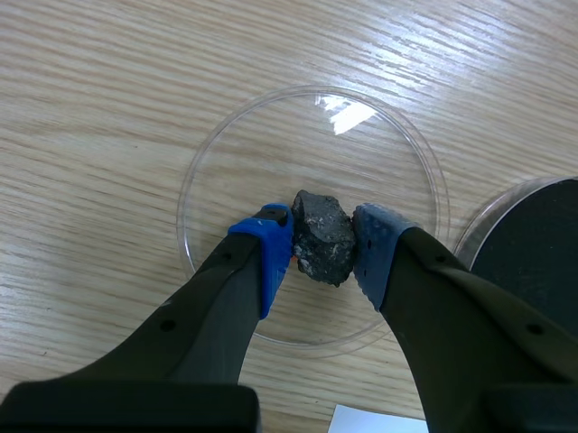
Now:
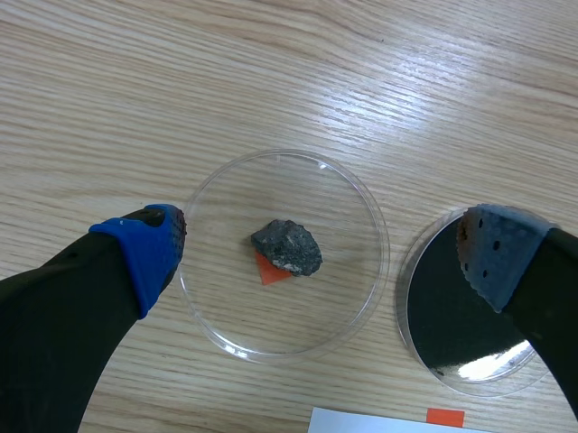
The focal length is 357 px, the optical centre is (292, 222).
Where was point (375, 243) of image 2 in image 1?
[428, 215]
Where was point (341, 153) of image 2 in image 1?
[396, 97]
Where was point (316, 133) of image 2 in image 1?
[366, 68]
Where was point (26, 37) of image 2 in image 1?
out of view
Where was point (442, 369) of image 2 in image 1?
hidden
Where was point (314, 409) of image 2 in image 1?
[337, 407]
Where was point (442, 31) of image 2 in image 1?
out of view
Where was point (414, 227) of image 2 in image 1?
[476, 198]
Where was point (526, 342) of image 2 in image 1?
out of view
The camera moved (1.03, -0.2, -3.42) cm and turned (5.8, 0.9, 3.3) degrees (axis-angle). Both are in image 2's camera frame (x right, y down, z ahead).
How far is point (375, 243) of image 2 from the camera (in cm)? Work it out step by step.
Match in image 1: (428, 215)
Lens distortion: small
Corrected for the turn = (428, 215) rotated by (-5.8, -0.9, -3.3) degrees = (422, 243)
Parallax in x = 422 − 375 = 47 px
Pixels from centre = 422 − 292 = 130 px
Depth = (focal length × move right − pixels from centre × move ahead) / parallax = (357 × 1.03 − 130 × (-3.42)) / 47 = (367.71 − (-444.6)) / 47 = 812.31 / 47 = 17.3 cm
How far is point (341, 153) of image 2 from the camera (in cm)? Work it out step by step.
Match in image 1: (396, 97)
Lens distortion: small
Corrected for the turn = (396, 97) rotated by (-5.8, -0.9, -3.3) degrees = (381, 131)
Parallax in x = 381 − 341 = 40 px
Pixels from centre = 381 − 292 = 89 px
Depth = (focal length × move right − pixels from centre × move ahead) / parallax = (357 × 1.03 − 89 × (-3.42)) / 40 = (367.71 − (-304.38)) / 40 = 672.09 / 40 = 16.8 cm
